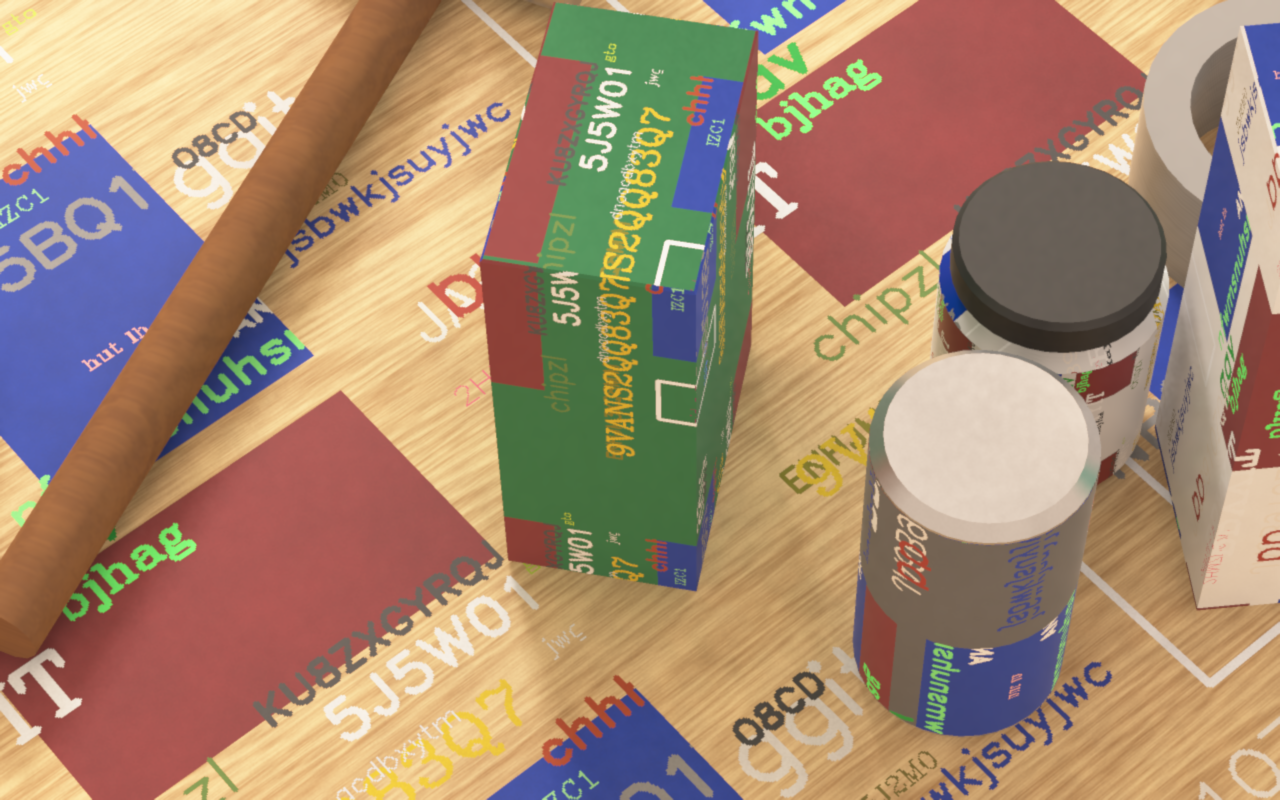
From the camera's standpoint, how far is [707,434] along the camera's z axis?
0.969 metres

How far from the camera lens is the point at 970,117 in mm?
1121

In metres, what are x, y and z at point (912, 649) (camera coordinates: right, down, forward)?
(0.081, 0.074, 0.943)

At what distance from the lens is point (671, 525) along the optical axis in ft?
3.223

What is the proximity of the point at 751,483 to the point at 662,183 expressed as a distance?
16.4 centimetres

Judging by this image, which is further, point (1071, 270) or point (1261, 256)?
point (1071, 270)

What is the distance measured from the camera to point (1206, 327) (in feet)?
3.133

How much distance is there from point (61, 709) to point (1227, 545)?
0.366 m

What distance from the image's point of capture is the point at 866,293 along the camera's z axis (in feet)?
3.539

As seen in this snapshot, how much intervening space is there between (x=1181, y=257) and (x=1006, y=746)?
19.1cm

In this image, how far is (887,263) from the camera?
1.086m

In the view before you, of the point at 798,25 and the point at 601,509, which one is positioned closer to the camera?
the point at 601,509

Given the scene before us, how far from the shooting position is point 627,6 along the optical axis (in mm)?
1153

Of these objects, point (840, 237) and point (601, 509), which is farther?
point (840, 237)

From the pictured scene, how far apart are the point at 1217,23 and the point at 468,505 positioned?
30.5 centimetres

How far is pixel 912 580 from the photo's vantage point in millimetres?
913

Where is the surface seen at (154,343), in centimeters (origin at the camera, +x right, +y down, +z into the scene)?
(-15.9, -1.9, 104.1)

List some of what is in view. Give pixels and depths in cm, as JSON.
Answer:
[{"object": "can", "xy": [972, 540], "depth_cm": 88.4}, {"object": "jar", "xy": [1061, 287], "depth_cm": 95.9}]
